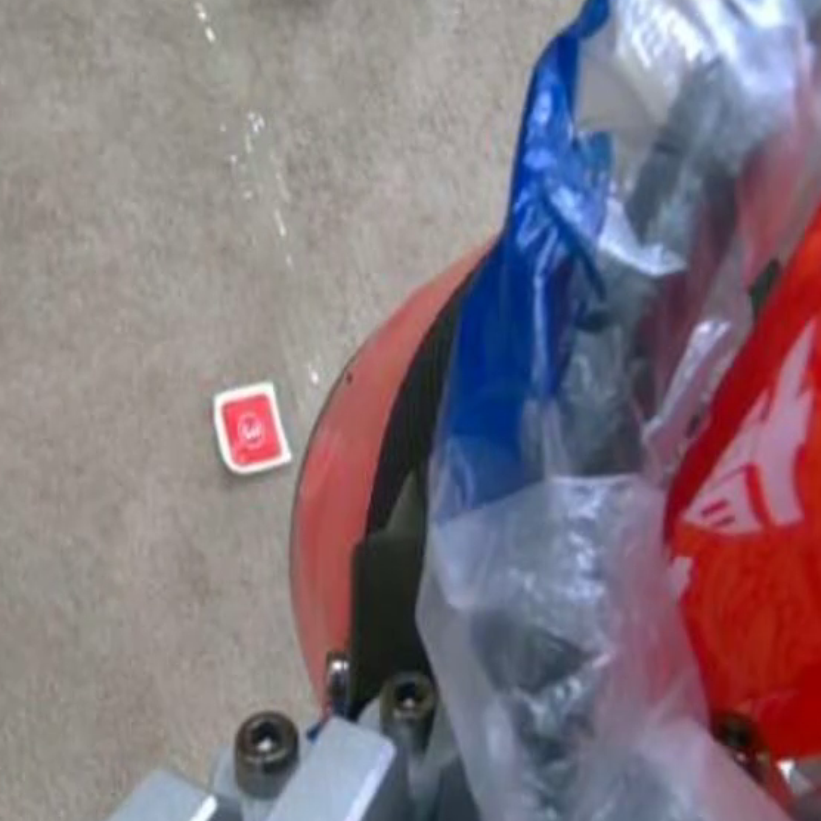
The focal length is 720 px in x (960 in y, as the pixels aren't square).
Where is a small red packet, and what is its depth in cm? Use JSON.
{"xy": [250, 427], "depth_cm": 52.7}
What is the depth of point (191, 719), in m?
0.476
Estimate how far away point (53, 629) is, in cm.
45.4
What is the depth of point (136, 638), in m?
0.471
